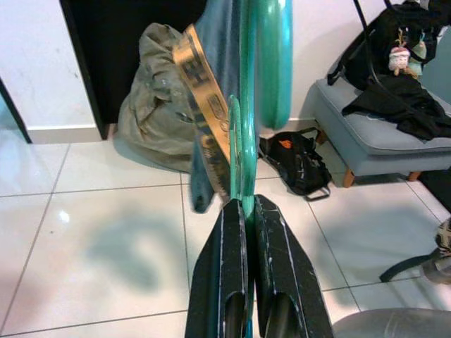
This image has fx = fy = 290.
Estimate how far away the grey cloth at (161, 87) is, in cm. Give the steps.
Real size: about 52.9 cm
Opposite edges: (152, 160), (169, 26)
Size in pixels = sqrt((169 - 152)^2 + (160 - 26)^2) = 135 px
Distance = focal length * real size / size in pixels = 290 * 52.9 / 135 = 113.6 cm
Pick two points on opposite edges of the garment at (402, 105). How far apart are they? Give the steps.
Real size: about 18.8 cm
Opposite edges: (397, 122), (411, 77)
Size in pixels = sqrt((411 - 397)^2 + (122 - 77)^2) = 47 px
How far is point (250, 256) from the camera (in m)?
0.085
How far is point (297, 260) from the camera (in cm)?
7.3
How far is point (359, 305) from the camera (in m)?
0.941
